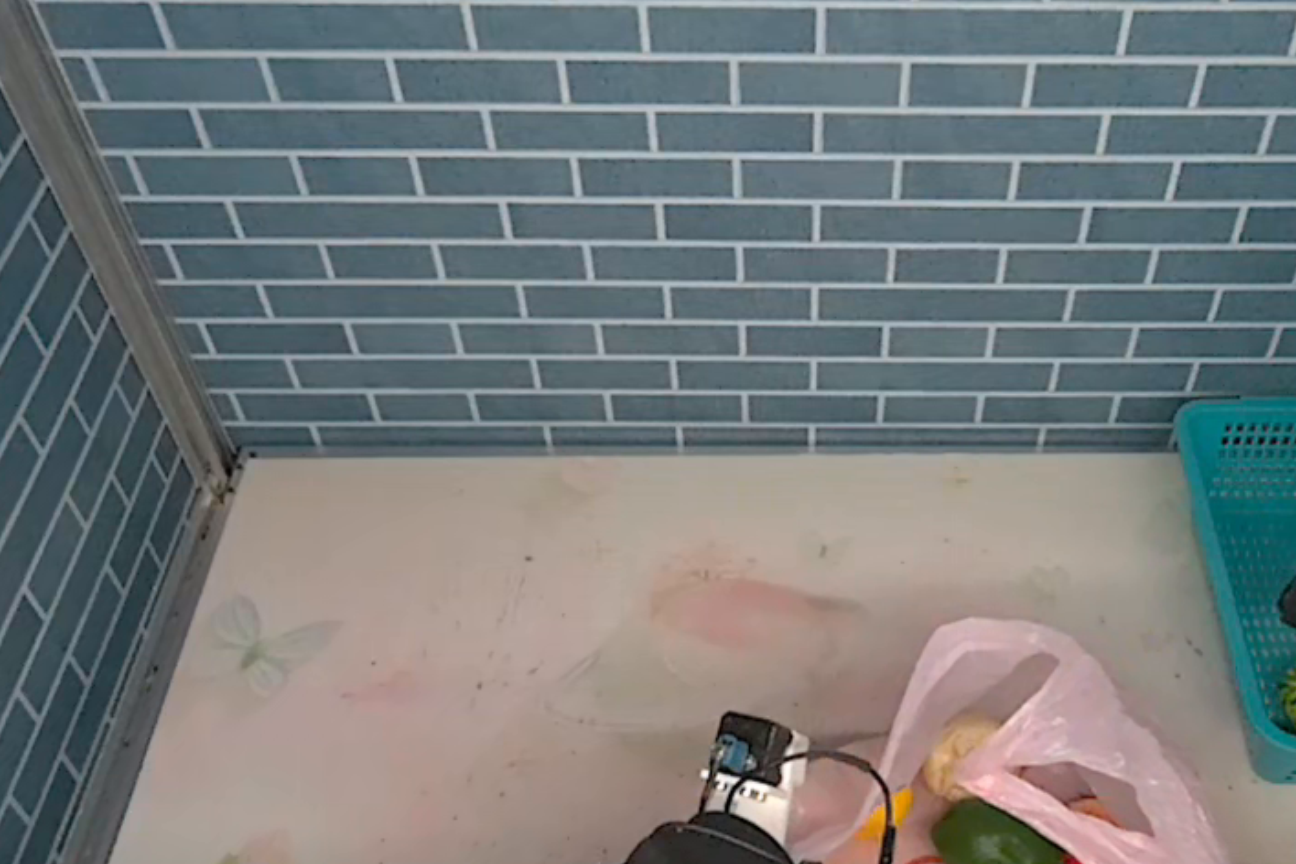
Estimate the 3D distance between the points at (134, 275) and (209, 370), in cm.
12.3
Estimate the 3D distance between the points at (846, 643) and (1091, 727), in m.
0.395
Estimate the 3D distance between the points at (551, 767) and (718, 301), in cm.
41.8
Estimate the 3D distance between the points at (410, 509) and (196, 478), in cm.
22.7
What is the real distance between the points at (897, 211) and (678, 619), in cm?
37.7
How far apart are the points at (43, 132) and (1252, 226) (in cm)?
92.9
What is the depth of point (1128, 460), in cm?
127.4
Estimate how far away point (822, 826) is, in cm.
72.6
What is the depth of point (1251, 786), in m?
1.023
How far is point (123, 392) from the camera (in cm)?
113.7
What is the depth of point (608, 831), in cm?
99.7
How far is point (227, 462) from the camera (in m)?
1.265
